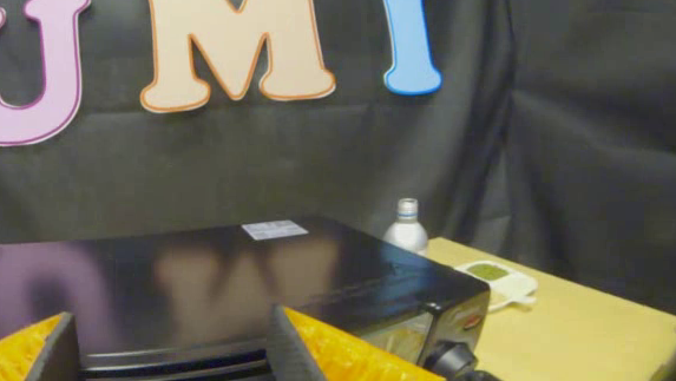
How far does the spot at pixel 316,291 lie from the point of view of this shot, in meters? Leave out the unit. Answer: 0.218
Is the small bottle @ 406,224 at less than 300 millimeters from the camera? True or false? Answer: false
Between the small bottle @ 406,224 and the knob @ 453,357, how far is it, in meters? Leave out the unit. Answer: 0.300
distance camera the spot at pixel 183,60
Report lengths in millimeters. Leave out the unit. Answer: 573
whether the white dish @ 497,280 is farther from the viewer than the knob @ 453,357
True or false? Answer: true
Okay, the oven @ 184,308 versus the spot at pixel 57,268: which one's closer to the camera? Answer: oven @ 184,308
